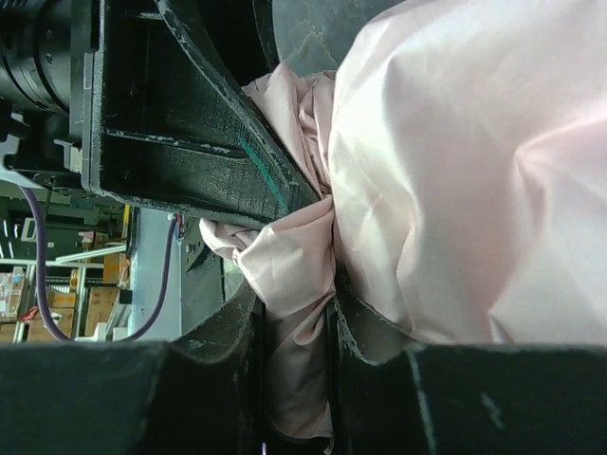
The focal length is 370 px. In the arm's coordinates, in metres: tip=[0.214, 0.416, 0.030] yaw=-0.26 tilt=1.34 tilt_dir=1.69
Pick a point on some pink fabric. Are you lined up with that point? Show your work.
Pink fabric: pixel (453, 142)
Spot straight below the gripper: (349, 276)
Error right in the picture ~ 0.071 m
Error up in the picture ~ 0.028 m
Picture right, in the arm's axes = (cos(yaw), sin(yaw)) = (cos(-0.26), sin(-0.26)) = (0.966, -0.257)
Picture up, in the arm's axes = (-sin(yaw), cos(yaw)) = (0.257, 0.966)
Move = error right * picture right + error up * picture up = 0.071 * (0.966, -0.257) + 0.028 * (0.257, 0.966) = (0.076, 0.009) m
Target = tip + move = (0.214, 0.416) + (0.076, 0.009) = (0.290, 0.425) m
Length of the move = sqrt(0.076**2 + 0.009**2) = 0.077 m
Lined up (within 0.02 m)? 0.077 >= 0.02, so no
